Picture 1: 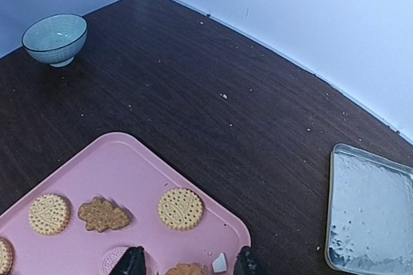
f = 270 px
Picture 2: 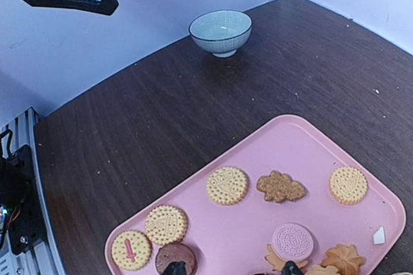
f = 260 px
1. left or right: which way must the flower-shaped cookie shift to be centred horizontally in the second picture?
left
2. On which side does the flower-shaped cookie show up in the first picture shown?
left
